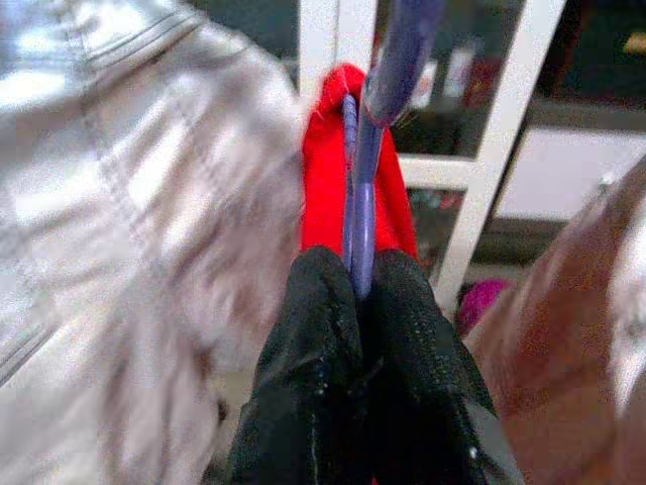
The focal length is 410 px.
**Question:** Which has the larger depth value, the point at x=367, y=216 or the point at x=158, y=157?
A. the point at x=158, y=157
B. the point at x=367, y=216
**Answer:** A

**Question:** Next: the point at x=122, y=332 or the point at x=442, y=357, which is closer to the camera?
A. the point at x=122, y=332
B. the point at x=442, y=357
**Answer:** B

**Question:** Which is nearer in depth, the point at x=120, y=441 or the point at x=356, y=154?
A. the point at x=120, y=441
B. the point at x=356, y=154
**Answer:** B

**Question:** Guess how far the point at x=32, y=282 is from the lens.
A. 5 in
B. 44 in
C. 21 in
D. 10 in
**Answer:** D

